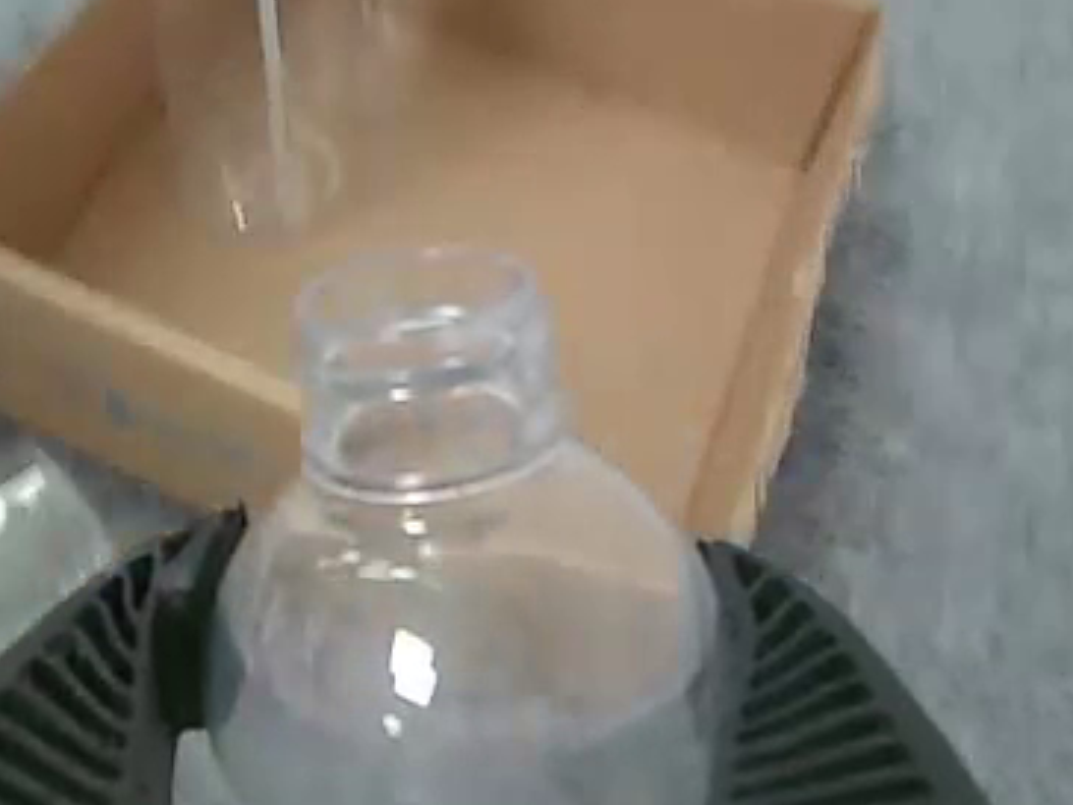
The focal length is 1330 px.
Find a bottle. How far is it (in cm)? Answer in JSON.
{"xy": [458, 679], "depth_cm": 10.4}
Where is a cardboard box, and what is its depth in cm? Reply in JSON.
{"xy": [647, 95], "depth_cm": 34.5}
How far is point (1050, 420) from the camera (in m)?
0.305
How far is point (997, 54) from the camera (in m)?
0.380
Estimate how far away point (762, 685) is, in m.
0.103
